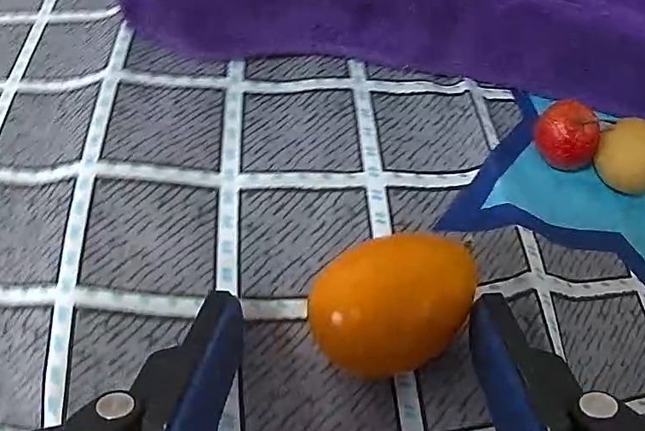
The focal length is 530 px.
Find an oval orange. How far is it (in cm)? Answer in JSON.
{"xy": [391, 304], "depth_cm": 10.2}
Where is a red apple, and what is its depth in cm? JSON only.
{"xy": [567, 135], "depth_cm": 15.8}
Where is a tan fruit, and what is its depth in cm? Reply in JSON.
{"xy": [631, 154], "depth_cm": 15.4}
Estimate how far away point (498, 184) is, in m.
0.158
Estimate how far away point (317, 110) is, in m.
0.167
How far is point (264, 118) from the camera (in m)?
0.163
